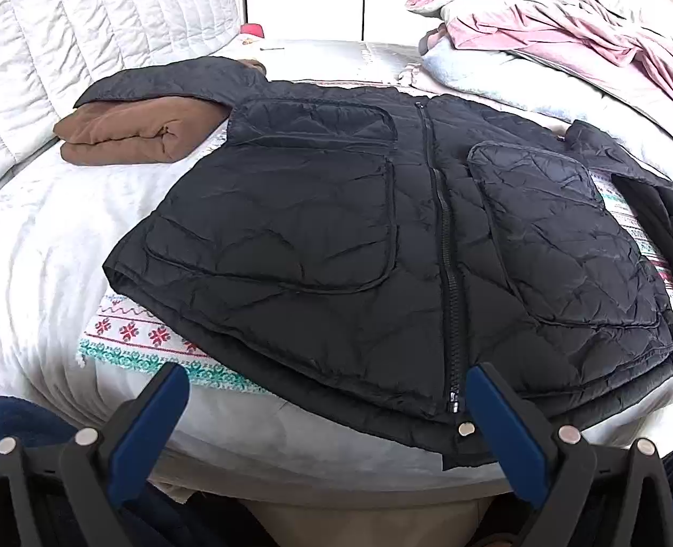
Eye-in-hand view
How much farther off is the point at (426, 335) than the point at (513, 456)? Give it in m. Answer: Close to 0.137 meters.
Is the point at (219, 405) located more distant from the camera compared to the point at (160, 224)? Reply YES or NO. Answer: NO
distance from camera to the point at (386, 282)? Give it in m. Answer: Estimated at 0.237 meters.
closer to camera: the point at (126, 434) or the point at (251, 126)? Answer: Looks like the point at (126, 434).
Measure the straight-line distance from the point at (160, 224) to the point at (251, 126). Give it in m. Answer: It's about 0.173 meters.
